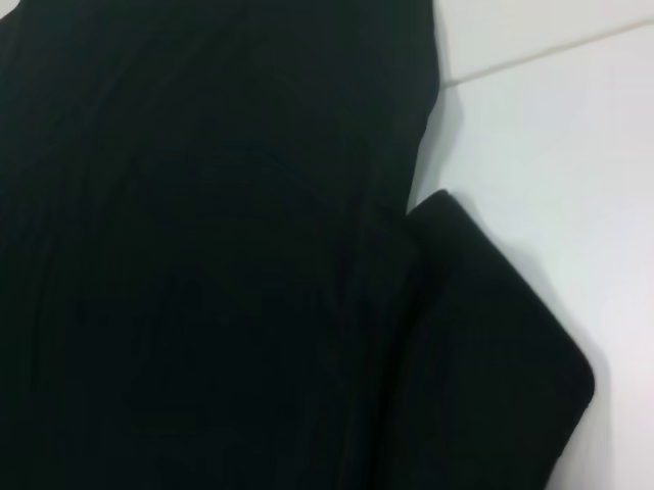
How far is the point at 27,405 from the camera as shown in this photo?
332 mm

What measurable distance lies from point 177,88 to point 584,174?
0.281 meters

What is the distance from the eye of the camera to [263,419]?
0.262 metres

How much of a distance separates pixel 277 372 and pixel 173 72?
26.0 centimetres

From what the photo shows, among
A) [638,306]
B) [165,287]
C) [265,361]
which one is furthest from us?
[165,287]

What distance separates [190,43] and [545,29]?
253mm

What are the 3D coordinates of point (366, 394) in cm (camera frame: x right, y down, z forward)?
(1.3, 5.8, 24.5)

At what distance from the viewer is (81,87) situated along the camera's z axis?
1.602 ft

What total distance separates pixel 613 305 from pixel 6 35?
0.625 metres

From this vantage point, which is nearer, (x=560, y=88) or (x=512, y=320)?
(x=512, y=320)

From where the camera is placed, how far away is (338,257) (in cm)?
28.8

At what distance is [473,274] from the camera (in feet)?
0.829

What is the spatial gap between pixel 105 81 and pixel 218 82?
0.398ft

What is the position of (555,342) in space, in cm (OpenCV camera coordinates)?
(8.0, 3.4, 22.3)

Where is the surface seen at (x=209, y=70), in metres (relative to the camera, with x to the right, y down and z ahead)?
(-0.083, -0.119, 0.419)

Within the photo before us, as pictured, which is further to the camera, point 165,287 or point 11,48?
point 11,48

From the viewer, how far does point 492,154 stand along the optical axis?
281mm

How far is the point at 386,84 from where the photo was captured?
1.099 feet

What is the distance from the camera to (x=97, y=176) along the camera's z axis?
416mm

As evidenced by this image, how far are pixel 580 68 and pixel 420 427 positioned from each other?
0.176 m

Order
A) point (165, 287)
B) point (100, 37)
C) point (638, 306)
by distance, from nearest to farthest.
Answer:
point (638, 306), point (165, 287), point (100, 37)

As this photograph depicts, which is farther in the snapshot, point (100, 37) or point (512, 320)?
point (100, 37)

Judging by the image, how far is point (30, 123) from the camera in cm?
49.6
